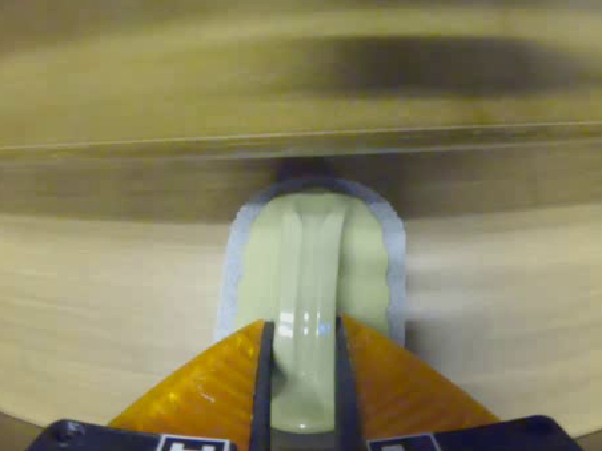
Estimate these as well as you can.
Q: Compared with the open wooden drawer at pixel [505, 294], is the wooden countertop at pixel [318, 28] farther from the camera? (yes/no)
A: No
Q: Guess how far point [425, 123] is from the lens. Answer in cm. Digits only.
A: 10.9
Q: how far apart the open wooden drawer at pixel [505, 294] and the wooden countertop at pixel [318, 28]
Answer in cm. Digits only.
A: 15.7
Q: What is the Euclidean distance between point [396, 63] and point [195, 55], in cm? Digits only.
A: 6.4
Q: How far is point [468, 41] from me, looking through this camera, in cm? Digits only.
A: 11.6
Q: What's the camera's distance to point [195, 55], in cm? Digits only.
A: 12.5
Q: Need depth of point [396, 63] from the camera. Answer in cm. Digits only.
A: 11.6
